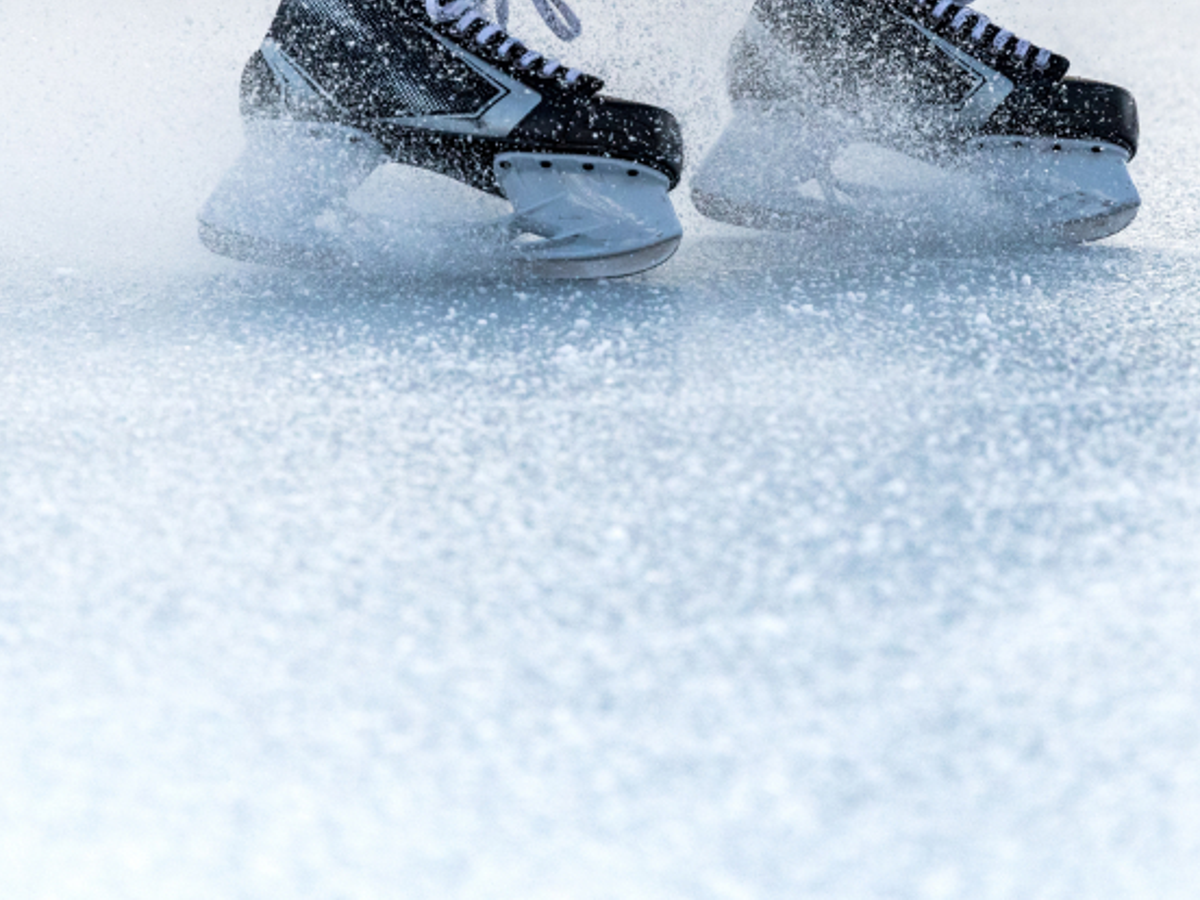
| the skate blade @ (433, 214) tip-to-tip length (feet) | 1.0 |
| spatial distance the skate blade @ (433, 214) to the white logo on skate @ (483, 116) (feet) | 0.4 |
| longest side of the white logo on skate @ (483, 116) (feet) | 0.3 |
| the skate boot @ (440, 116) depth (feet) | 5.3 |
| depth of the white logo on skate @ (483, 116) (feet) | 5.3 |
